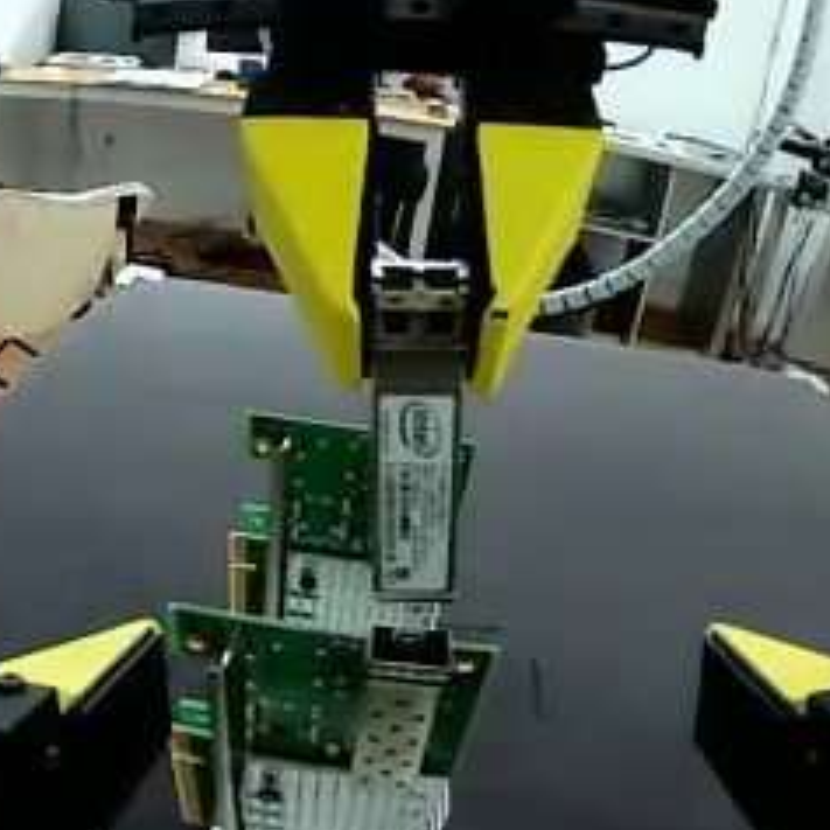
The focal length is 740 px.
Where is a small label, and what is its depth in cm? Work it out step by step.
Position in the image: (415, 527)
Endpoints: (416, 397), (416, 593)
Span in the image = 593 - 397 = 196 px
True span ~ 3.7 cm
Distance = focal length * true span / span in the image = 740 * 3.7 / 196 = 14.0 cm
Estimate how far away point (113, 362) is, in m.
0.51
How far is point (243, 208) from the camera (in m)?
2.99
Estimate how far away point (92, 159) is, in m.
2.91
